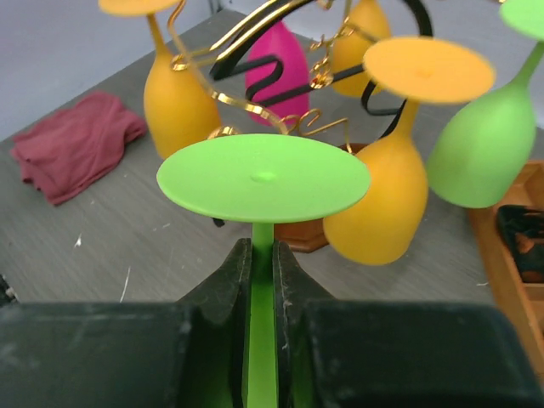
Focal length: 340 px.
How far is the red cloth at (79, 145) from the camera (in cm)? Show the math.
Real size ~ 20.4 cm
Endpoints: (22, 179), (134, 113)
Apparent size = sqrt((134 - 22)**2 + (179 - 113)**2) = 130 px
Distance from the camera = focal length * real size / apparent size = 340 * 20.4 / 130 = 53.4 cm
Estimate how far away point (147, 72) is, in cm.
70.6
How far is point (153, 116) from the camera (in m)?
0.34
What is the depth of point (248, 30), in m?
0.23
